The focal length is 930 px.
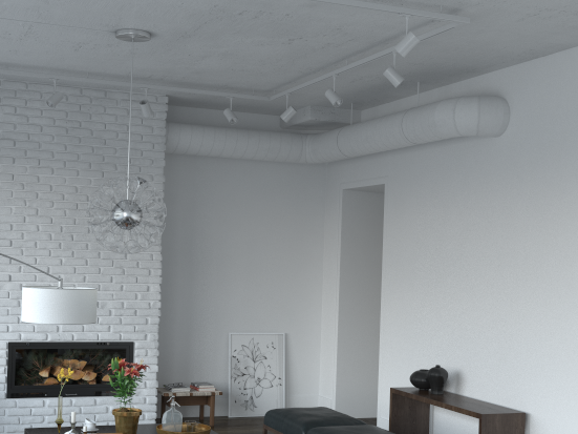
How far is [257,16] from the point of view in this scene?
19.7 feet

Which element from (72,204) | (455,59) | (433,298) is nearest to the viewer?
(455,59)

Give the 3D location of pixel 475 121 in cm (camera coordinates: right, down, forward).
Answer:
(143, -73, 721)

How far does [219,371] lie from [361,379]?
153 cm

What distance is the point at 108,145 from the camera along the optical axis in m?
8.80

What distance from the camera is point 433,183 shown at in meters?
8.22

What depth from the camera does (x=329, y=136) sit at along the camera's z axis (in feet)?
30.4

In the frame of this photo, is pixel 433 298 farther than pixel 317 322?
No

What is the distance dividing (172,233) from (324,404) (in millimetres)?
2476

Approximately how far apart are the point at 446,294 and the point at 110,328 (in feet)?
10.4

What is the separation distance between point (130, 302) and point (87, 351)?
0.61 m

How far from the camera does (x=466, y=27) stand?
20.2 ft

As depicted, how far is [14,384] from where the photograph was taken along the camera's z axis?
8401mm

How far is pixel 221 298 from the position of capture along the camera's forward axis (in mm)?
9795

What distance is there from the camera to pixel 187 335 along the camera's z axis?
9.64 metres

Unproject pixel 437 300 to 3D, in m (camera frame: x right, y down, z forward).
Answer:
(1.29, 0.72, 8.05)

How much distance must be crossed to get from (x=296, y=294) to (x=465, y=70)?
3.57m

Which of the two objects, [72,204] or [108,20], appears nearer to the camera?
[108,20]

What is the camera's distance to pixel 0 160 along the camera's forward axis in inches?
331

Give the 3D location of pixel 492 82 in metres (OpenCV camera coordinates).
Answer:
(1.62, -1.07, 7.48)

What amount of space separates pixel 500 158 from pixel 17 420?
486 cm

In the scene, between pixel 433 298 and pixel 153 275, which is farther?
pixel 153 275

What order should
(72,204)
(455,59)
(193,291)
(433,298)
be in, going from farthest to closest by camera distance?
(193,291) → (72,204) → (433,298) → (455,59)
